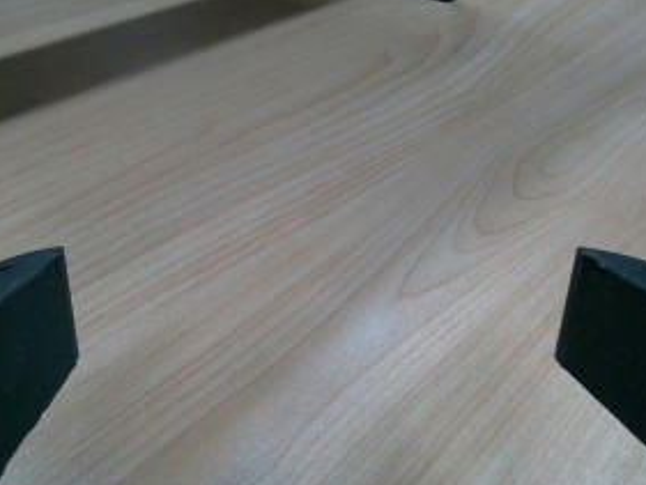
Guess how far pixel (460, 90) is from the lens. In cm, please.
About 22.3 centimeters

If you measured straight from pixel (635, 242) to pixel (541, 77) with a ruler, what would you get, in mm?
About 113 millimeters

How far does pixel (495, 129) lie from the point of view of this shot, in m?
About 0.199 meters

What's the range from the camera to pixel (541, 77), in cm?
About 23.8 centimeters

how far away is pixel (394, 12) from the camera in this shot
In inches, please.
About 11.7 inches

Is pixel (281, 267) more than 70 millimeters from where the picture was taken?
Yes

